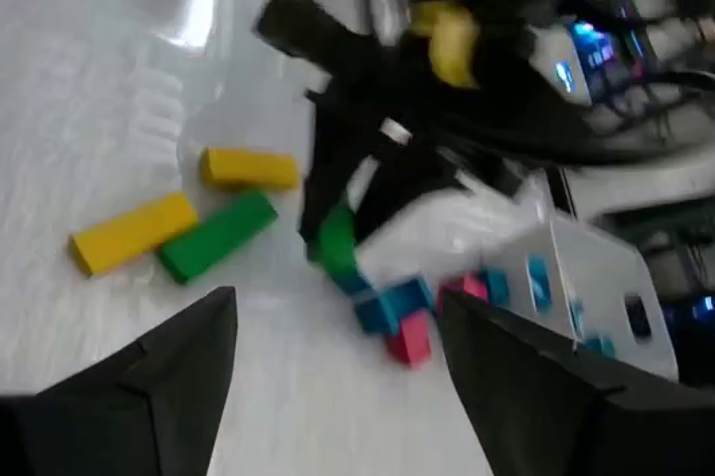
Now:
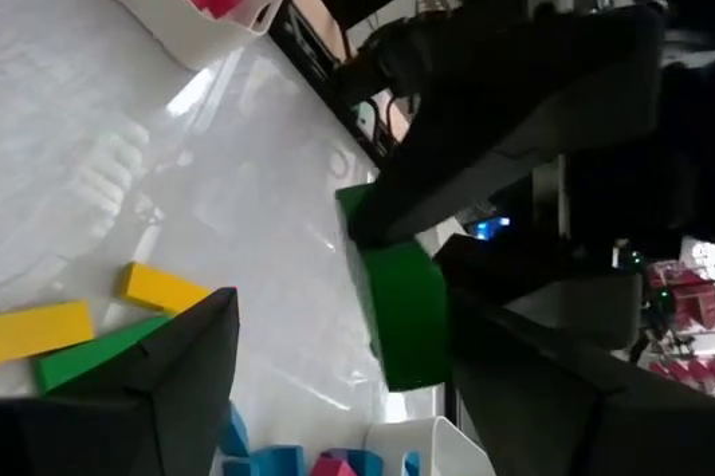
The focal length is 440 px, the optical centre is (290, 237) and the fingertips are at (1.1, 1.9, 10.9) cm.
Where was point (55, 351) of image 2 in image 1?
[173, 240]
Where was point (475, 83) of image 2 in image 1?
out of view
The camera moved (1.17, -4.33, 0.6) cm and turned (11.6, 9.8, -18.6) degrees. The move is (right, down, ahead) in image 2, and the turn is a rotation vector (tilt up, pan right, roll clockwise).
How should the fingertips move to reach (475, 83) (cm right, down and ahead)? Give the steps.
Match in image 1: out of view, so can't triangulate
Depth ≈ 12.5 cm
Right of the camera = (x - centre x) × depth / focal length = (475 - 290) × 12.5 / 440 = 5.3 cm
Down from the camera = (y - centre y) × depth / focal length = (83 - 237) × 12.5 / 440 = -4.4 cm
From the fingertips = (right, down, depth) - fingertips = (5.3, -4.4, 12.5) - (1.1, 1.9, 10.9) = (4.2, -6.3, 1.6) cm
Would the fingertips close on that exact spot? no
